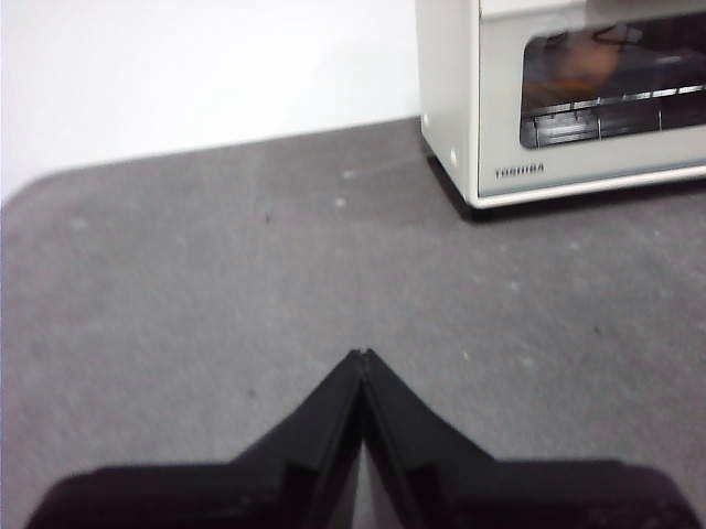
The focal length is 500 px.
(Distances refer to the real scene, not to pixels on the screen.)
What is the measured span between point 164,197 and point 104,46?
0.245 m

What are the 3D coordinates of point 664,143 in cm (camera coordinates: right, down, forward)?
(24.6, -9.9, 40.9)

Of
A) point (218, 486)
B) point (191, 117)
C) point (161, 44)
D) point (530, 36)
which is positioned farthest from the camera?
point (191, 117)

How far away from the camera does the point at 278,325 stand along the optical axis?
0.357 m

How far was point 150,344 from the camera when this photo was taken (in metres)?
0.355

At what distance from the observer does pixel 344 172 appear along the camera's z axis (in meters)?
0.590

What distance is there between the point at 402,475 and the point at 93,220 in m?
0.568

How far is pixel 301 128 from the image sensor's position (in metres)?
0.746

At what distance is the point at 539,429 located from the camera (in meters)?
0.260

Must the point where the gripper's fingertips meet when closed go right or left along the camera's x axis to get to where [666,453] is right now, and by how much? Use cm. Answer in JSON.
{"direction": "right", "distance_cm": 14.5}

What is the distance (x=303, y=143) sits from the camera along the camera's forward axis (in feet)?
2.279

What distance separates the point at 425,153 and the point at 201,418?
42.8 cm

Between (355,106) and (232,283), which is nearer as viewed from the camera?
(232,283)

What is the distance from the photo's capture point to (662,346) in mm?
299

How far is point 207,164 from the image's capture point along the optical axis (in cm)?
66.7

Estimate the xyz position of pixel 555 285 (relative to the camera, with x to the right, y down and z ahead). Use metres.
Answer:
(0.139, 0.015, 0.360)

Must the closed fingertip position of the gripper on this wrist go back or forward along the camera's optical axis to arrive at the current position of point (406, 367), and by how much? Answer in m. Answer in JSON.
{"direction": "forward", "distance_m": 0.185}

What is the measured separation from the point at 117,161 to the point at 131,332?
1.451ft

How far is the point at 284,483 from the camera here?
0.055m

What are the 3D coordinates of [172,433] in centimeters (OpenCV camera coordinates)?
(-10.7, 9.5, 28.4)

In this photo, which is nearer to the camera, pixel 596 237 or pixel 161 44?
pixel 596 237

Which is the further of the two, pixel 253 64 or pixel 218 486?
pixel 253 64

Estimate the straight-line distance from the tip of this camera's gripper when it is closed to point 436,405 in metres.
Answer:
0.170

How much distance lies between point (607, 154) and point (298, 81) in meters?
0.452

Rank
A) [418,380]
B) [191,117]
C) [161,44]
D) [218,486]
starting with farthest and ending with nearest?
[191,117], [161,44], [418,380], [218,486]

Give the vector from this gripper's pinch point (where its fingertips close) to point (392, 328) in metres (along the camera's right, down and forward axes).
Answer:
(0.020, 0.014, 0.218)

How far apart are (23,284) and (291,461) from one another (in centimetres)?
46.8
